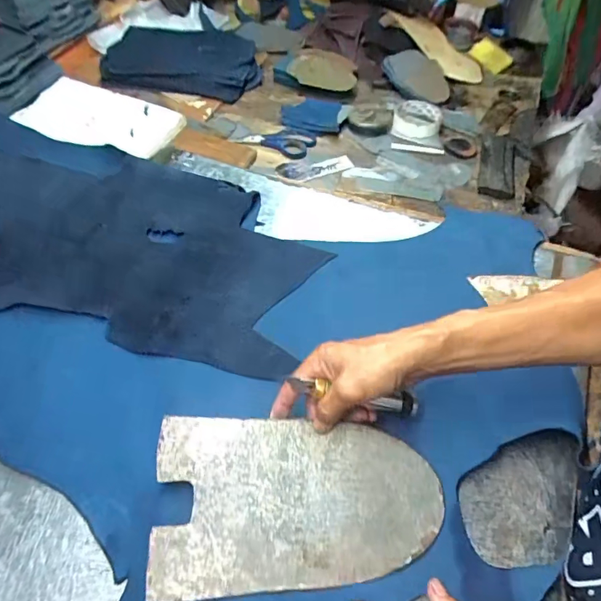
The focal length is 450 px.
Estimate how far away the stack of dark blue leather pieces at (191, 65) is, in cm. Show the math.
Edge pixels: (102, 56), (262, 80)
Physical size: about 32.6 cm
Apparent size = sqrt((262 - 102)^2 + (80 - 56)^2) = 162 px
Depth = focal length * physical size / apparent size = 450 * 32.6 / 162 = 90.6 cm
